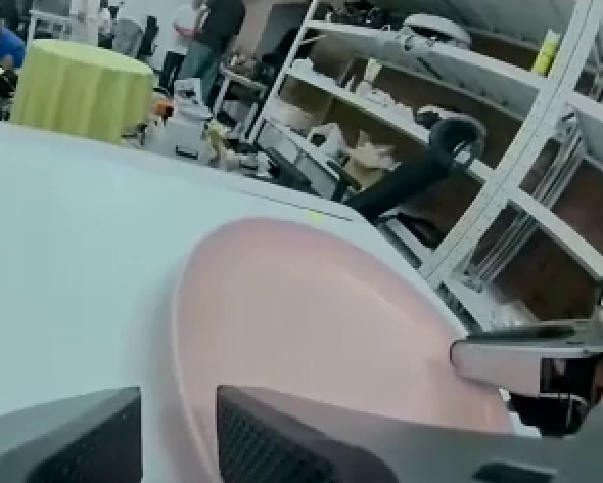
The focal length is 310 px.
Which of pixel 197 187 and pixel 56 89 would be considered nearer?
pixel 197 187

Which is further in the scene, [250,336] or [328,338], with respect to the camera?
[328,338]

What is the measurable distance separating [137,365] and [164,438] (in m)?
0.037

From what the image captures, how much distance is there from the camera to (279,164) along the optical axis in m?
1.256

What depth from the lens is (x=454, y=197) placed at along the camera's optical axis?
2003 millimetres

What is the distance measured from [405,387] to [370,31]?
83.16 inches

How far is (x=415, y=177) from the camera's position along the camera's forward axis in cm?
115.2

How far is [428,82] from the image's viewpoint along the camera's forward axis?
2193 mm

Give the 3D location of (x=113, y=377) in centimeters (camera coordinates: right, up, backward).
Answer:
(-7.9, -6.3, -11.3)

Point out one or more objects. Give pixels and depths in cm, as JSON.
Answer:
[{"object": "yellow-green round table", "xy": [86, 89], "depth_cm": 92.7}]

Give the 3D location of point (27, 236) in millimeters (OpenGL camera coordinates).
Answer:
(-159, 2, -134)

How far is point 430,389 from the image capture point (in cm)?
23.9

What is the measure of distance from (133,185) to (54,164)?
7.5 centimetres

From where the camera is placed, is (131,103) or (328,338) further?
(131,103)

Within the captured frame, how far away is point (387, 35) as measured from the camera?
1.661 meters

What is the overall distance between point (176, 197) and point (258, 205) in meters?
0.107

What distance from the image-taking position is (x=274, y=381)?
169 millimetres

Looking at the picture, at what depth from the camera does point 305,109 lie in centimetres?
321.9
